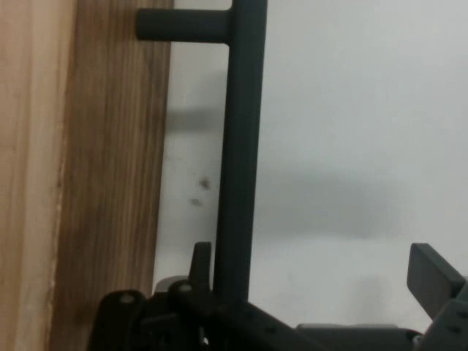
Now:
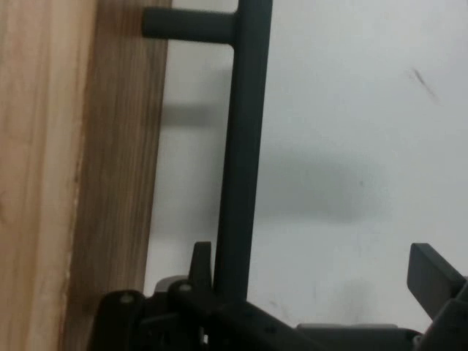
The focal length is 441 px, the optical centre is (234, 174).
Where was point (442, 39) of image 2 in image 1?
out of view
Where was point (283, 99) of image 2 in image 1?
out of view
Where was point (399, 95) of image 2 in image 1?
out of view
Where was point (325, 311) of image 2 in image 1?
out of view
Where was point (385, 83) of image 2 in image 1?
out of view
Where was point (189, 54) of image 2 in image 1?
[397, 57]
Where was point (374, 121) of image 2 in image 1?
out of view
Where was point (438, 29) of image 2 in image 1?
out of view
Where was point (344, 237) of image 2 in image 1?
out of view
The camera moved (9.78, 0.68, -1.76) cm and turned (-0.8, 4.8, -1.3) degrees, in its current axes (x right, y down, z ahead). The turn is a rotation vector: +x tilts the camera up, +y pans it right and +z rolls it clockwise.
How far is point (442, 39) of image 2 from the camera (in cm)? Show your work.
Match in image 1: out of view, so can't triangulate
Estimated depth ≈ 25.8 cm
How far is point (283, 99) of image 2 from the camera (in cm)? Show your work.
Match in image 1: out of view, so can't triangulate
Estimated depth ≈ 26.1 cm
